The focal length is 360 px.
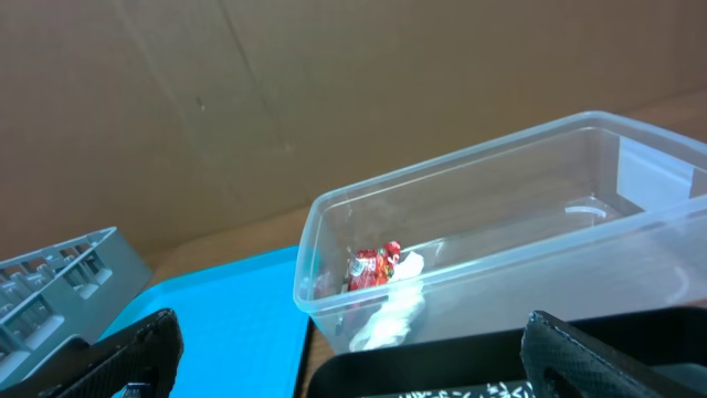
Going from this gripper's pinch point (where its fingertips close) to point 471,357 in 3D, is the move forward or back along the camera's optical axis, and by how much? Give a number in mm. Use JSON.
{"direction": "forward", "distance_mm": 165}

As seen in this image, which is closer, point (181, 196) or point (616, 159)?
point (616, 159)

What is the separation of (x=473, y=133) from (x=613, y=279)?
0.375 m

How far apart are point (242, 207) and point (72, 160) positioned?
0.312 meters

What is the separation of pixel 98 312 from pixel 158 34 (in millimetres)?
416

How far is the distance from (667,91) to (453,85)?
33.6 centimetres

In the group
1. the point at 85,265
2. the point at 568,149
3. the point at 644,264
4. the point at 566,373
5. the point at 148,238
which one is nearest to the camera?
the point at 566,373

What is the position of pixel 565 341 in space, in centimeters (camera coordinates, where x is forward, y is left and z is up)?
(7.7, -4.7, -3.1)

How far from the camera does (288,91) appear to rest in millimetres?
573

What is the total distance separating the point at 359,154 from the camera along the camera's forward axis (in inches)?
24.22

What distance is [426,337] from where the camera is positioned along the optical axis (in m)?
0.284

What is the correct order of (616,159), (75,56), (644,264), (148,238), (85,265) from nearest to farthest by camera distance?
(644,264), (616,159), (85,265), (75,56), (148,238)

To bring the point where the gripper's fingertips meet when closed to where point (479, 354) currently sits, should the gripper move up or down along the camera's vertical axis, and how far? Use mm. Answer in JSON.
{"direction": "down", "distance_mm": 79}

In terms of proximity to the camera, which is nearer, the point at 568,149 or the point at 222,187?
the point at 568,149

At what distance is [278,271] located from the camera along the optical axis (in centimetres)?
49.1

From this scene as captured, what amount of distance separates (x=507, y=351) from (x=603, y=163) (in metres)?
0.244

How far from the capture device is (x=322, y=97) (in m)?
0.576

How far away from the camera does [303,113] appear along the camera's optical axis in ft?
1.927

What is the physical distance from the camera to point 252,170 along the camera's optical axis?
634 millimetres

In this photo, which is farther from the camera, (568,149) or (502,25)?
(502,25)

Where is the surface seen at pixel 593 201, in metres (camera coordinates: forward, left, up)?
(0.395, -0.271, -0.005)

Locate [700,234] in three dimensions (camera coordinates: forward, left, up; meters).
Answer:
(0.236, -0.232, -0.025)

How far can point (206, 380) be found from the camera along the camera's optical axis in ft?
1.173

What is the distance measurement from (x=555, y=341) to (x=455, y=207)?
35.3 cm

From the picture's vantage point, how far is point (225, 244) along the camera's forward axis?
63.0cm

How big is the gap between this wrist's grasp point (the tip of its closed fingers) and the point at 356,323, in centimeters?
18.7

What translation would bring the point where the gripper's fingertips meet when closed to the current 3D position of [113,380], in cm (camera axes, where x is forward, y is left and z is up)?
(-2.5, 4.6, -0.1)
